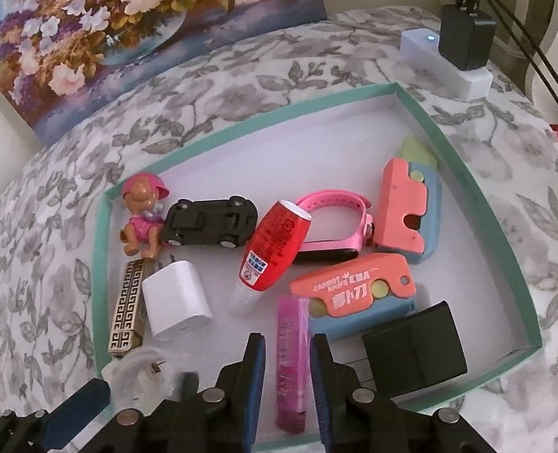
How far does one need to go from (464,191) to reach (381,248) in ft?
0.262

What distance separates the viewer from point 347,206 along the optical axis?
0.195m

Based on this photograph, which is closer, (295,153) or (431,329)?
(431,329)

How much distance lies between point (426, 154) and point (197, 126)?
0.225m

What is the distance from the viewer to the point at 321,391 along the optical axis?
80 mm

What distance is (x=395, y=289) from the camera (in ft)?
0.464

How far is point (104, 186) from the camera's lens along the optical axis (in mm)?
290

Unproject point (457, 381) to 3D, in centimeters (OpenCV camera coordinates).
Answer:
(10.7, 8.8, 12.5)

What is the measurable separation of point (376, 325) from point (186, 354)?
0.425 ft

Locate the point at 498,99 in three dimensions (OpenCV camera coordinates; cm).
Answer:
(23.4, -15.0, 21.7)

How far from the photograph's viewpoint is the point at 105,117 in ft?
1.258

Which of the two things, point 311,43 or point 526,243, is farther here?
point 311,43

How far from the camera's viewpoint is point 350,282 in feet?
0.489

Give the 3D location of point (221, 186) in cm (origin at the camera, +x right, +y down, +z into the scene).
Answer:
(-4.8, -3.4, 23.1)

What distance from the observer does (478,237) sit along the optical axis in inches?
6.26

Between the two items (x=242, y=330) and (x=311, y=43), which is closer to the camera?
(x=242, y=330)

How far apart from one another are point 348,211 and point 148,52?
0.411 m

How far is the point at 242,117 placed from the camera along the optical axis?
27.1 cm

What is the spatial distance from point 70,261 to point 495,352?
0.397 meters

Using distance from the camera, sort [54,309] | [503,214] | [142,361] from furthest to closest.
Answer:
[54,309], [503,214], [142,361]

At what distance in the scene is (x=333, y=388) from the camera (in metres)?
0.076

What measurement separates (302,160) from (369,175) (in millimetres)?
55

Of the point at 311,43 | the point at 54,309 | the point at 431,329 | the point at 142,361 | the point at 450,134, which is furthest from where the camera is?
the point at 311,43
